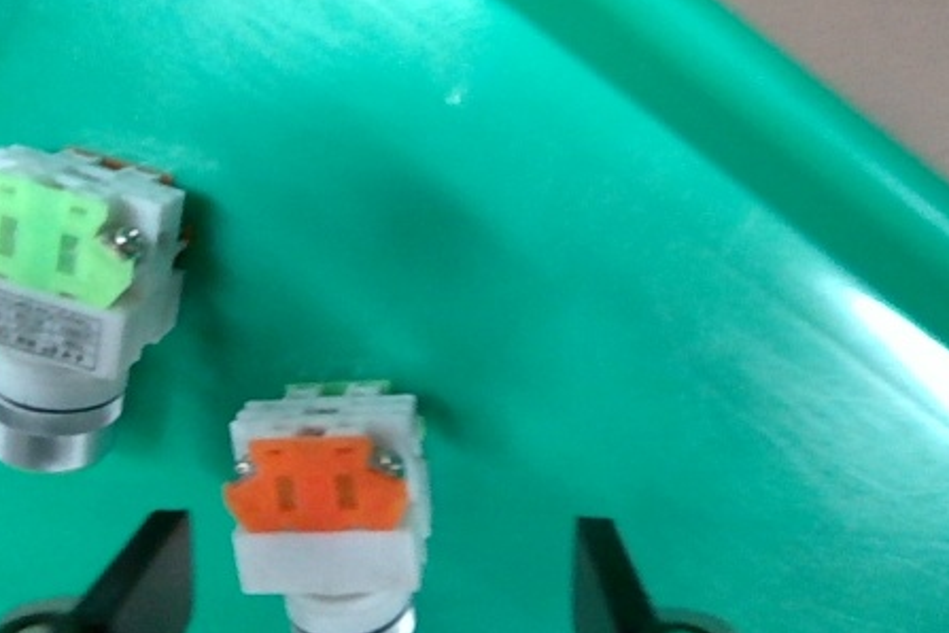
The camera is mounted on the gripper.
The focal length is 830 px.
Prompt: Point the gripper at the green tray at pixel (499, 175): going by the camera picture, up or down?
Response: Direction: up.

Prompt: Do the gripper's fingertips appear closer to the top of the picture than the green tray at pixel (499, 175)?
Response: No.

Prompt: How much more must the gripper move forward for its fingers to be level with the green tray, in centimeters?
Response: About 1 centimeter along the axis.

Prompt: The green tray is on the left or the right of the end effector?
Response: Right!

